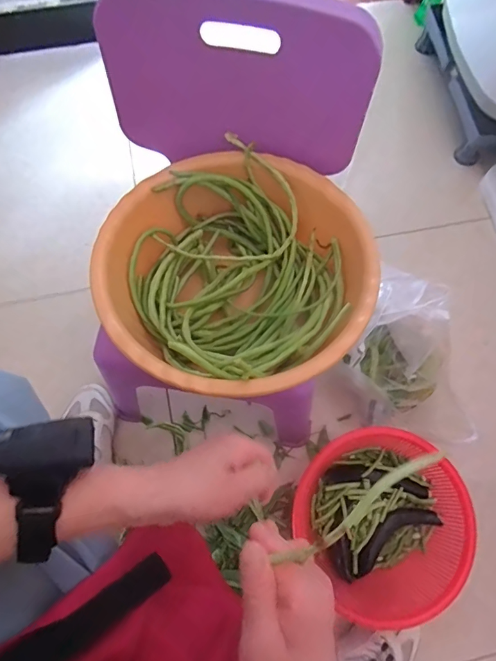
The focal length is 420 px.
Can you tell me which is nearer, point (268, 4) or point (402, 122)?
point (268, 4)

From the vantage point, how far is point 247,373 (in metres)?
0.399

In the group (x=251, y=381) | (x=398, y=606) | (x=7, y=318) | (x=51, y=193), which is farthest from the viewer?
(x=51, y=193)

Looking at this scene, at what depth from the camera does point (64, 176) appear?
0.916 meters

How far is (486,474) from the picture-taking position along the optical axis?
78.5cm

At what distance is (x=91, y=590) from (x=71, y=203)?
737 millimetres

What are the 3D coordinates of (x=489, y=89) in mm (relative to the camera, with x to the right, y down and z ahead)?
(501, -499, 893)

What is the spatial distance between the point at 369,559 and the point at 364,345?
34.4 cm

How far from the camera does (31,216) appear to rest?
2.803ft

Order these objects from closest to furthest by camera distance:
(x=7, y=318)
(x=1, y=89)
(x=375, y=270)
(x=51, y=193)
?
(x=375, y=270)
(x=7, y=318)
(x=51, y=193)
(x=1, y=89)

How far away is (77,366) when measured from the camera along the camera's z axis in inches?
32.47

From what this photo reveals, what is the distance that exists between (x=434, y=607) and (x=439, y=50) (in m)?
1.087

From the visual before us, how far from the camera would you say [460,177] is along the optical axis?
920 millimetres

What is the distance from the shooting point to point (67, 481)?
287 mm

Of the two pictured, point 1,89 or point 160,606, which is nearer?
point 160,606

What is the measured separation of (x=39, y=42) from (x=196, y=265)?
0.814m

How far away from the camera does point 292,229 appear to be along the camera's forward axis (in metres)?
0.528

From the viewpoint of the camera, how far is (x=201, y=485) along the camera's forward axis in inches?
12.36

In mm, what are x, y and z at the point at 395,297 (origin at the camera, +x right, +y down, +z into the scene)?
(217, -48, 620)

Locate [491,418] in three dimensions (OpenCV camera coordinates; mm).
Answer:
(474, 172, 809)

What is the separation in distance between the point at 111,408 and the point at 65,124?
0.642m

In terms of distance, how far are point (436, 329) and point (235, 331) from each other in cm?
32.9

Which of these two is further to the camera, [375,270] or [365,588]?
[365,588]
